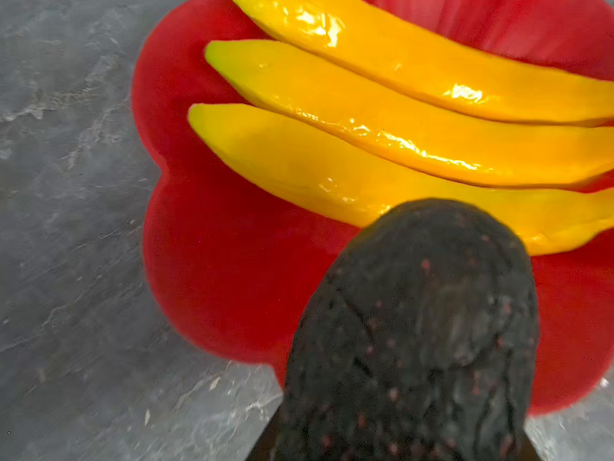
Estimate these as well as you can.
Checking: how far is the point at (312, 14) from the point at (78, 345)?
[a] 19.0 cm
[b] 37.2 cm
Answer:
a
I'm checking: the point at (78, 345) further than 9.7 cm from the camera?
[a] No
[b] Yes
Answer:
b
Tell me how far into the scene the point at (462, 13) sits, measured from the camera.
[a] 12.8 cm
[b] 20.1 cm
[c] 8.1 cm
Answer:
b
